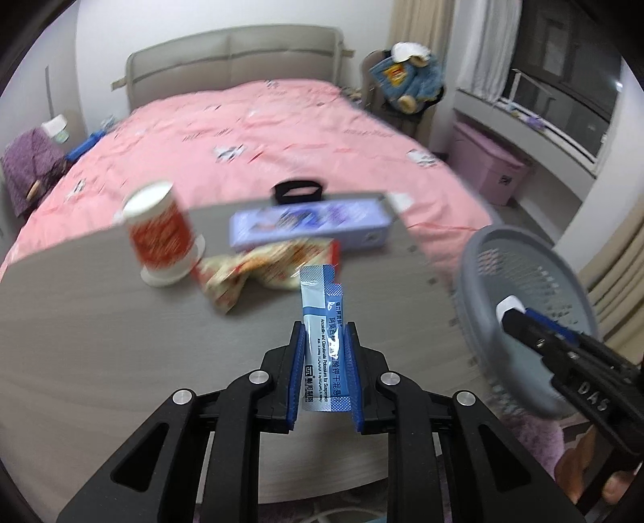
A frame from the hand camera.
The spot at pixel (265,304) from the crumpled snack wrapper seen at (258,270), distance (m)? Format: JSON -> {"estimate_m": 0.029}
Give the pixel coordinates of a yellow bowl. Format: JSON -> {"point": null}
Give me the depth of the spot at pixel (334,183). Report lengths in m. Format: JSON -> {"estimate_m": 0.452}
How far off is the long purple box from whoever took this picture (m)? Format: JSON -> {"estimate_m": 0.222}
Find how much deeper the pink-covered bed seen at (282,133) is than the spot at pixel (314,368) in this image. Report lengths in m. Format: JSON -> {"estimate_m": 0.454}
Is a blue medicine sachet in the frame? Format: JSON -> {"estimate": true}
